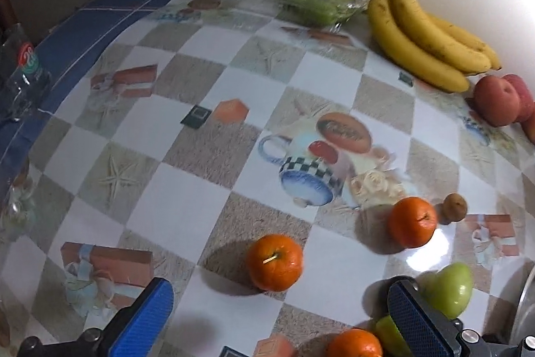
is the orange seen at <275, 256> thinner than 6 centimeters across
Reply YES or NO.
YES
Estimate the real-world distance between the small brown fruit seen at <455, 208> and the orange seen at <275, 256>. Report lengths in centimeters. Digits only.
16.3
